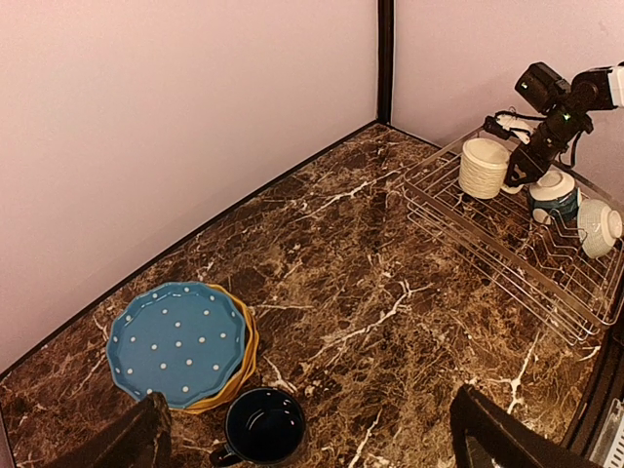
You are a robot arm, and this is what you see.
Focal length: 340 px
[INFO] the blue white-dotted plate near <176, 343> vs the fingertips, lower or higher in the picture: Higher
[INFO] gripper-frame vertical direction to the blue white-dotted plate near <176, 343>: Down
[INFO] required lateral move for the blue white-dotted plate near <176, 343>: Left
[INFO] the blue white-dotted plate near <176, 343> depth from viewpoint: 40.9cm
